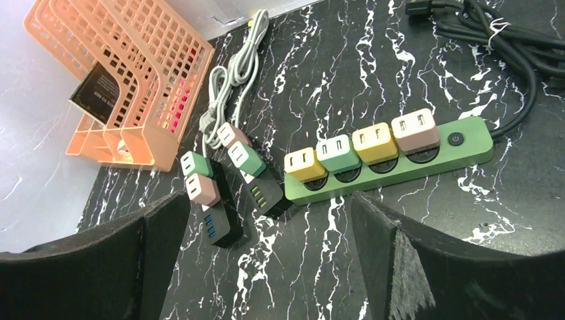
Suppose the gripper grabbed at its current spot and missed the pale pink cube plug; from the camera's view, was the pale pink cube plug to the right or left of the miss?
right

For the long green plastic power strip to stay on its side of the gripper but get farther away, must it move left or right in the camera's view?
right

